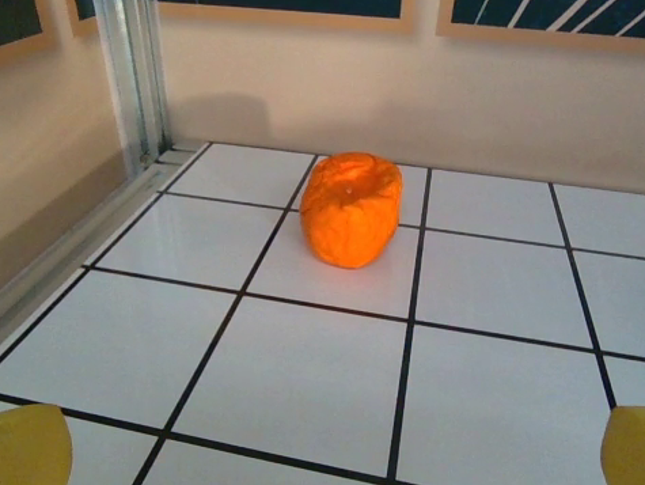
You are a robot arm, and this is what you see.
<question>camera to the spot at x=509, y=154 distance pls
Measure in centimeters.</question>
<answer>47.6 cm.</answer>
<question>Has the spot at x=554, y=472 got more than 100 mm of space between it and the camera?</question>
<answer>Yes.</answer>
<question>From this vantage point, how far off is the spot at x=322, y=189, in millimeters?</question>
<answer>326 mm.</answer>
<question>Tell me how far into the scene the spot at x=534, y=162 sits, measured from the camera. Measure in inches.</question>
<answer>18.7 in.</answer>
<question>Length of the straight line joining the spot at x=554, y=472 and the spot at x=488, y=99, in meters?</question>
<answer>0.322 m.</answer>
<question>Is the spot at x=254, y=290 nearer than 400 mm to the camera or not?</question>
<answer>Yes.</answer>
